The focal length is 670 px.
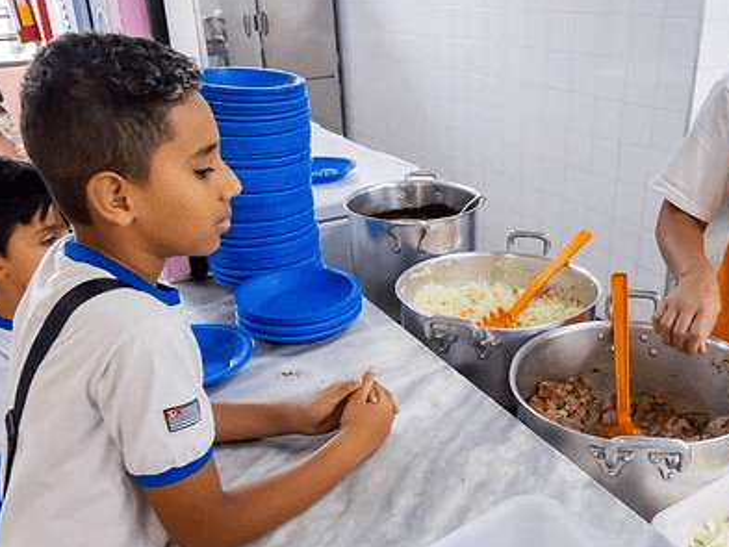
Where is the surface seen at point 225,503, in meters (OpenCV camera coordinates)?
(-0.19, 0.33, 0.95)

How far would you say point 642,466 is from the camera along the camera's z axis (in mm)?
956

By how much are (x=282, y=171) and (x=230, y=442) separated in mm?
720

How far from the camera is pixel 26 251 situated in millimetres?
1490

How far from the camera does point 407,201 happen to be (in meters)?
2.12

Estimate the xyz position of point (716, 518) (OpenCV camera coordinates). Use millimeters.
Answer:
(543, 377, 960)

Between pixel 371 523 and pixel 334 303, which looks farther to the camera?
pixel 334 303

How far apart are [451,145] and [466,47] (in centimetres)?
63

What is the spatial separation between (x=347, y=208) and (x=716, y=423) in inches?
44.9

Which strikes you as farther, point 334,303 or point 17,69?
point 17,69

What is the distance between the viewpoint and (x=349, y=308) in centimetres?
160

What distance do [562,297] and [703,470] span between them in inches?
29.8

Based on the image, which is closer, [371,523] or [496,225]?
[371,523]

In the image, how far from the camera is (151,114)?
0.95 metres

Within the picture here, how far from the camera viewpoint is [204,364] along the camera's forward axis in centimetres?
146

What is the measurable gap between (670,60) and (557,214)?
3.39ft

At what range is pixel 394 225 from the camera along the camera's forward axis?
1742 millimetres

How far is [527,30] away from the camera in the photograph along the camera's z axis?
3.45m

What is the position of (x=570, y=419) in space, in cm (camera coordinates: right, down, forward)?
(40, 28, 124)

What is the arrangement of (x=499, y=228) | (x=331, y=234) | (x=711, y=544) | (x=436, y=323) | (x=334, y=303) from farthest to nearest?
1. (x=499, y=228)
2. (x=331, y=234)
3. (x=334, y=303)
4. (x=436, y=323)
5. (x=711, y=544)

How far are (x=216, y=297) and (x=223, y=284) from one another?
1.6 inches

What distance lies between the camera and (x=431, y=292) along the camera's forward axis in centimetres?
172

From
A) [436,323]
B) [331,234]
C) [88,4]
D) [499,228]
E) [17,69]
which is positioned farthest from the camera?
[17,69]
